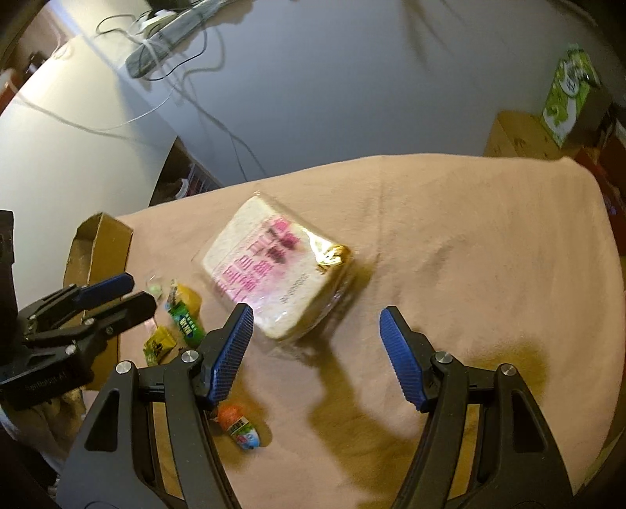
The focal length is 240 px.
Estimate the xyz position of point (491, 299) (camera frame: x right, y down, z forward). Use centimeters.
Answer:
(12.6, 3.7, 13.3)

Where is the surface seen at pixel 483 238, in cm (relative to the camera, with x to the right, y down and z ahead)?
(12.8, -0.7, 14.9)

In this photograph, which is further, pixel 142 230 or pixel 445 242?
pixel 142 230

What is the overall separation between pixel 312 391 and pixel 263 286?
8.5 cm

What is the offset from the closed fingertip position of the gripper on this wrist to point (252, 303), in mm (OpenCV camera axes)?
(-42, 1, 27)

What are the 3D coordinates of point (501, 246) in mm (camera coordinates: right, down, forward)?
(142, -1, 142)

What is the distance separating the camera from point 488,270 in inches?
5.54

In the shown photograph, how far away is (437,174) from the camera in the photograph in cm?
17.9

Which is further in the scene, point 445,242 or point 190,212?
point 190,212

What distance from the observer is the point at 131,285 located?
16.1cm

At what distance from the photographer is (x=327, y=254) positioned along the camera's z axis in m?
0.152

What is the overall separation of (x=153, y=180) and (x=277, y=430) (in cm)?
65.8

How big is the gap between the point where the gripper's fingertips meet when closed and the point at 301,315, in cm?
2.3

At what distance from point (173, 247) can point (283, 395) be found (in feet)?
0.652

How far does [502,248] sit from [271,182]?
0.214 meters

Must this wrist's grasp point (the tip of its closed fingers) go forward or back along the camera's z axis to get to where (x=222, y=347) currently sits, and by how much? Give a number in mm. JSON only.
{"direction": "back", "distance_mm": 50}

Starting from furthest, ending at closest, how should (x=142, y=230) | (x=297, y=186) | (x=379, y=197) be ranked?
(x=142, y=230) → (x=297, y=186) → (x=379, y=197)

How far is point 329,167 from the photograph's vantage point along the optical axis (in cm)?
21.5

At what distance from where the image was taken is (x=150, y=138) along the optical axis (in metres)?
0.511

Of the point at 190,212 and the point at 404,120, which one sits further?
the point at 404,120

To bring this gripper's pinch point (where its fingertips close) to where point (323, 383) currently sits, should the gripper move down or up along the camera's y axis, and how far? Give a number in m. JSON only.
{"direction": "down", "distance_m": 0.060}

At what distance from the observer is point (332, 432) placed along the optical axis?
136 millimetres

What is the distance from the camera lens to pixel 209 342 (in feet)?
0.271

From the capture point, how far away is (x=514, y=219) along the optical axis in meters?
0.143

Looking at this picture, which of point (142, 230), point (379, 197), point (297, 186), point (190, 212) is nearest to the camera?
point (379, 197)

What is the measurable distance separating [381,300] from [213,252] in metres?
0.134

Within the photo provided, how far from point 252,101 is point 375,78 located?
0.311 meters
